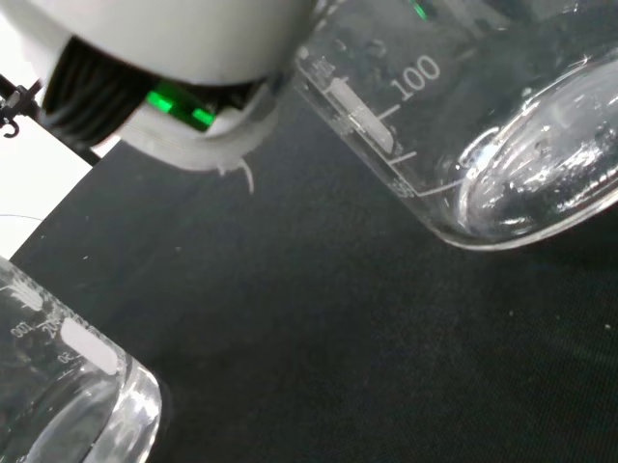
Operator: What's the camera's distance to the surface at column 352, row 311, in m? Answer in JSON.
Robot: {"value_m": 0.164}
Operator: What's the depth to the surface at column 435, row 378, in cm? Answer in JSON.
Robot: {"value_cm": 13.0}
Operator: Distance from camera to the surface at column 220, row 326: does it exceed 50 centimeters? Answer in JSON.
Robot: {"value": false}
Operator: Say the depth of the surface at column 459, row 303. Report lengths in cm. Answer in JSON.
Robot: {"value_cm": 14.1}
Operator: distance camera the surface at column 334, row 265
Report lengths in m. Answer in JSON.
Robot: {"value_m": 0.185}
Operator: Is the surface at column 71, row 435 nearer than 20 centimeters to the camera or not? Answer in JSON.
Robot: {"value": true}
